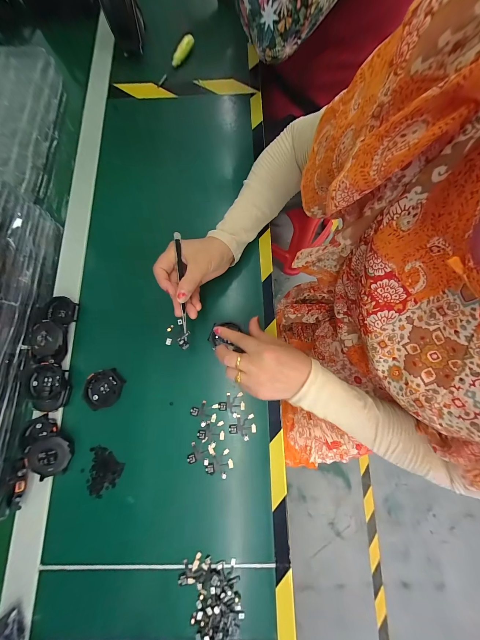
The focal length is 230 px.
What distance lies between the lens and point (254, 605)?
0.256m

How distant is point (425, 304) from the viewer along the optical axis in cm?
20.8

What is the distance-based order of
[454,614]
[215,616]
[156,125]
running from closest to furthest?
[215,616] < [156,125] < [454,614]

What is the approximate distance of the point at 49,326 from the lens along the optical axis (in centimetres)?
31.6

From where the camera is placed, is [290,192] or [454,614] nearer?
[290,192]

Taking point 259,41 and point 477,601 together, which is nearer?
point 259,41

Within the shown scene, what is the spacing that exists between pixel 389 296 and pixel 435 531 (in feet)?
4.104

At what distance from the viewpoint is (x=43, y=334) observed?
313mm

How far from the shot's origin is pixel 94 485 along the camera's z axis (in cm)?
28.9

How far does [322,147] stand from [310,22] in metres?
0.209

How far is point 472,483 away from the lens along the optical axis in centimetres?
20.3

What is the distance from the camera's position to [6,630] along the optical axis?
0.808 ft

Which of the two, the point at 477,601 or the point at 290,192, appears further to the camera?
the point at 477,601

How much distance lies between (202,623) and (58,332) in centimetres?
38.9

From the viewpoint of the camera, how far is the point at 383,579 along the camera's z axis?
86.7 centimetres

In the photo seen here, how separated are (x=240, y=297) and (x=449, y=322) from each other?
0.272 meters

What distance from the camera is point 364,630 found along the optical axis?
33.55 inches

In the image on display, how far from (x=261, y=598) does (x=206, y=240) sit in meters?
0.433

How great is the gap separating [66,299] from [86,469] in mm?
237

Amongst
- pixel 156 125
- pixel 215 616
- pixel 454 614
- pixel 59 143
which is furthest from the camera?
pixel 454 614

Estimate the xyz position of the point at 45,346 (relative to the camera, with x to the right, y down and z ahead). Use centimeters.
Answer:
(-26.7, 3.6, 31.0)

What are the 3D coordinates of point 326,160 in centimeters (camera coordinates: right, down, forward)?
(8.9, -16.5, 23.3)

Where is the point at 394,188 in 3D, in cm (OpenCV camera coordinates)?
(12.5, -10.6, 18.3)
